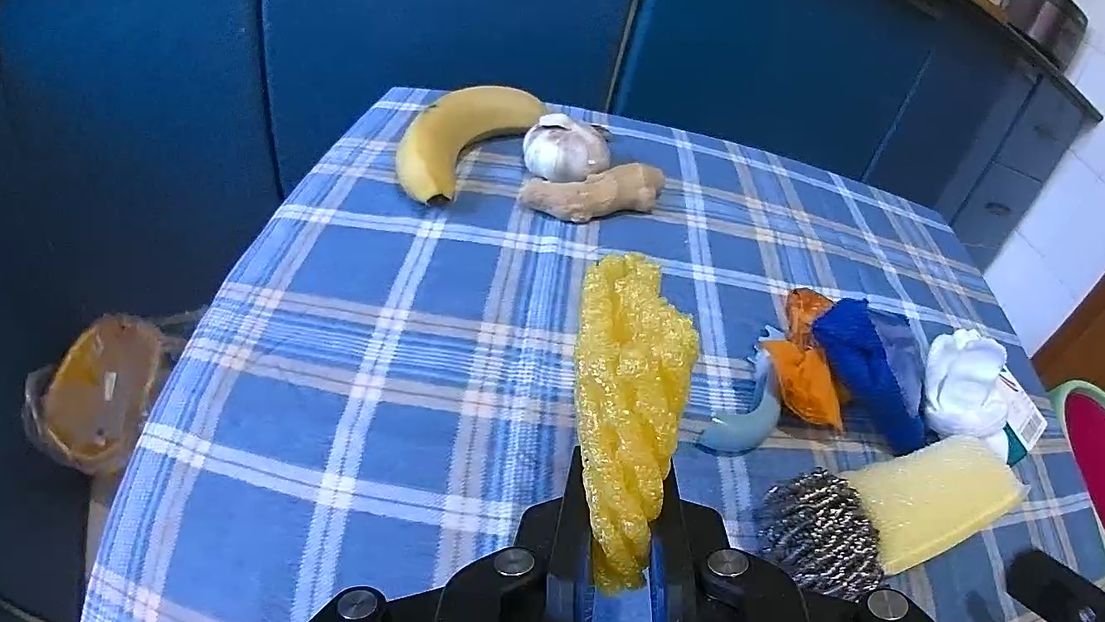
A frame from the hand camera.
(1) What's the actual width across the garlic bulb?
Options: 1 inch | 2 inches
Solution: 2 inches
(2) Can you estimate how far the banana located at (x=464, y=115) is from the garlic bulb located at (x=562, y=149)?
Options: 2 inches | 3 inches | 4 inches | 7 inches
Solution: 3 inches
(3) Please report the distance between the lens and the garlic bulb.
Options: 5 inches | 25 inches | 53 inches | 12 inches
Solution: 12 inches
